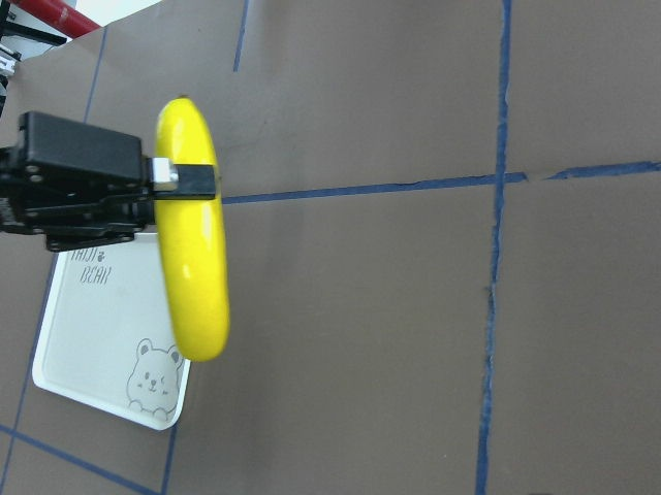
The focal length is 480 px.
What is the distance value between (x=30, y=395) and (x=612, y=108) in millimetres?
959

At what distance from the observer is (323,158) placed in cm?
59.6

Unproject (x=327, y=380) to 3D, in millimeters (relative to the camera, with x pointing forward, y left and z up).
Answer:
(526, 4, -148)

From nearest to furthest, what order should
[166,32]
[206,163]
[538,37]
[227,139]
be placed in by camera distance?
[206,163], [538,37], [227,139], [166,32]

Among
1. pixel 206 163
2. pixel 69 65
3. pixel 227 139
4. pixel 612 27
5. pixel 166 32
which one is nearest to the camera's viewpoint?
pixel 206 163

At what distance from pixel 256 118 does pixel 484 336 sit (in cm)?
43.2

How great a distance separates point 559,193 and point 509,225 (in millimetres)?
52

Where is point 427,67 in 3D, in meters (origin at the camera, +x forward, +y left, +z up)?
(0.544, -0.109, 0.204)

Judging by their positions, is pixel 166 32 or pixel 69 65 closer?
pixel 166 32

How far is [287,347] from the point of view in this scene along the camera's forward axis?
0.565 m

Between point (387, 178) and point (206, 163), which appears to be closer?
point (206, 163)

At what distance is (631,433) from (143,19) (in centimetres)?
98.6

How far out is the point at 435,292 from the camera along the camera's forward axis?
1.580 ft

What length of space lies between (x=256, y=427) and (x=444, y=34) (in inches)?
19.83

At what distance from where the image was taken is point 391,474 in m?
0.466

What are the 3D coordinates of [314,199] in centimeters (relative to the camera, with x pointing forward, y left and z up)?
(59.1, 2.1, 5.7)

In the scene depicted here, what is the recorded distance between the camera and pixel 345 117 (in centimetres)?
59.2

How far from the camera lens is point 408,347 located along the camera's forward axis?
0.485m

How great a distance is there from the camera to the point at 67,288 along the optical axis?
2.755 feet

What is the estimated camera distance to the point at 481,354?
445mm

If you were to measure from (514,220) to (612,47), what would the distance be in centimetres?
18.2

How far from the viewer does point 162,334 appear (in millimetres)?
681

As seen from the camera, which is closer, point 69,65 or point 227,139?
point 227,139
